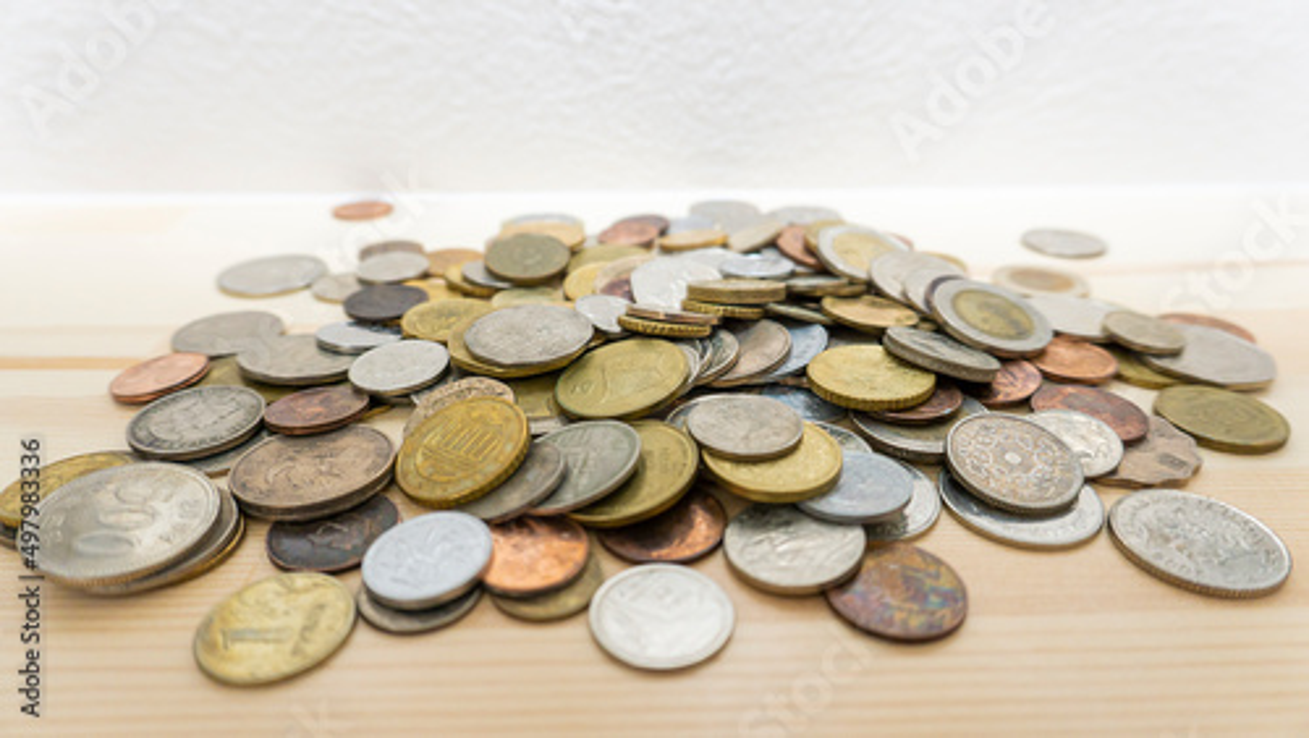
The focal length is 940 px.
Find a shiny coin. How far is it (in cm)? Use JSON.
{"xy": [1200, 543], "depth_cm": 13.1}
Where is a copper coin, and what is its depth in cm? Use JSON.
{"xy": [901, 595], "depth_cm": 12.2}
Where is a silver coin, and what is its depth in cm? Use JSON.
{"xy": [124, 522], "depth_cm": 12.8}
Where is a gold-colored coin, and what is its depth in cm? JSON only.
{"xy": [276, 629], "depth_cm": 11.6}
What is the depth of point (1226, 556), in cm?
12.9
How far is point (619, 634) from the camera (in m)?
0.116
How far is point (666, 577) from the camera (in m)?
0.124
